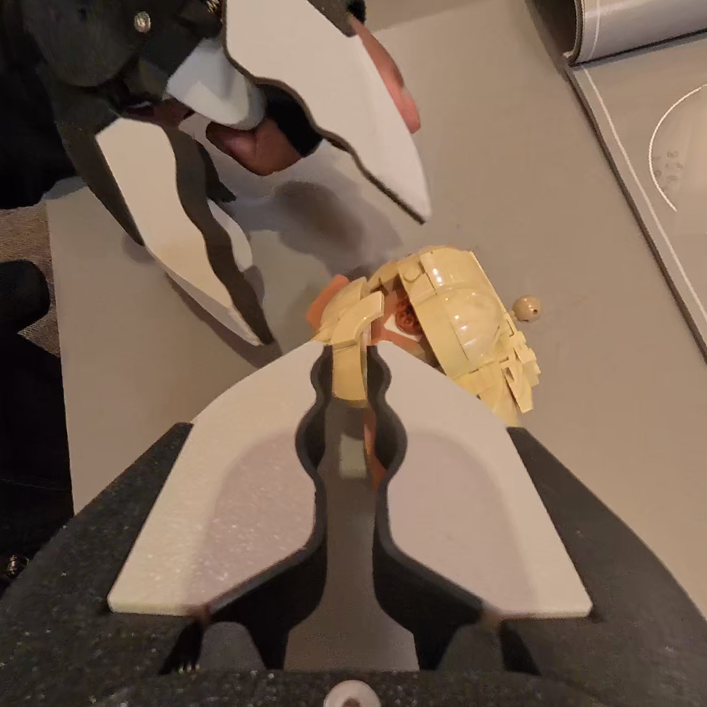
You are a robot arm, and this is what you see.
From where the camera is, is point (333, 175) the more distant one compared to point (84, 582)? Format: JSON
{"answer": true}
How far does the camera sit from point (299, 629) (cm)? Format: JSON
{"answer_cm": 18.3}
I'd like to know the distance between point (299, 629) and point (84, 582). (in cm) Format: JSON
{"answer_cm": 14.4}
What's the depth of point (29, 333) in this frame (cm)? Format: JSON
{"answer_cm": 47.9}
Check whether the distance from the camera to point (19, 112) exceeds 20 centimeters. Format: JSON
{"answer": true}
